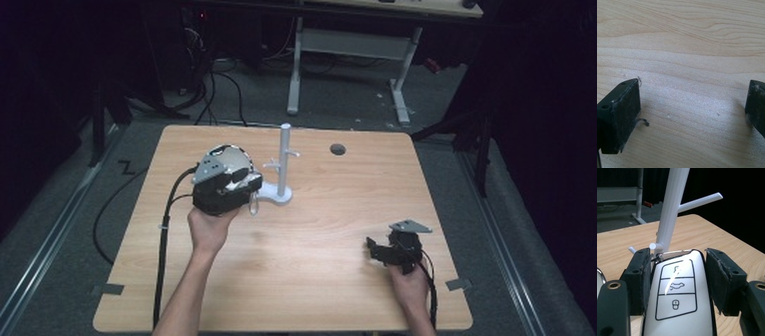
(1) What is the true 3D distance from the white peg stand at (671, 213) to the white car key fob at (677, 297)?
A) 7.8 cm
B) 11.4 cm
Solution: B)
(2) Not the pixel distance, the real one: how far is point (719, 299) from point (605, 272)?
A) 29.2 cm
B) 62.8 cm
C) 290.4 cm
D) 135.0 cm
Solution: A)
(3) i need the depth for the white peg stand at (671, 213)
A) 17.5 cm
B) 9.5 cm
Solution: A)
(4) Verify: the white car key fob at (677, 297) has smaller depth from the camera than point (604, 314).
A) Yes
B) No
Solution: B)
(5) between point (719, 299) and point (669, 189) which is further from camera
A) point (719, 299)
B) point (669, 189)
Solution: B)
